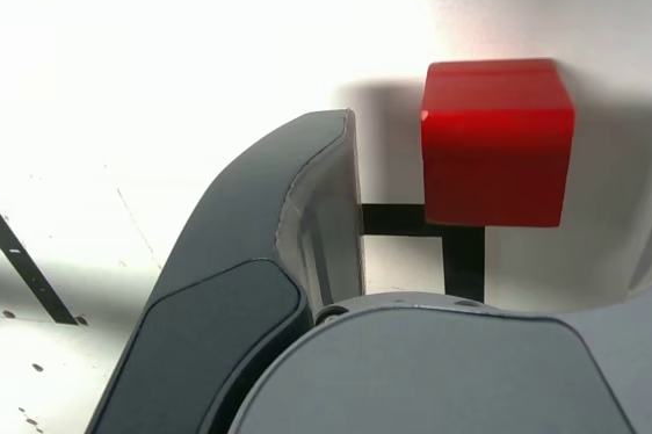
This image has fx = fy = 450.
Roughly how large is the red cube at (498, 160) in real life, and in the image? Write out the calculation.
Physical span ≈ 5.3 cm
Edge pixels: (498, 60), (498, 225)
Span in pixels = 225 − 60 = 165 px
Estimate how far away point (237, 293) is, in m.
0.070
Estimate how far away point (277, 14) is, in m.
0.160
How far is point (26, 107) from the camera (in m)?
0.210
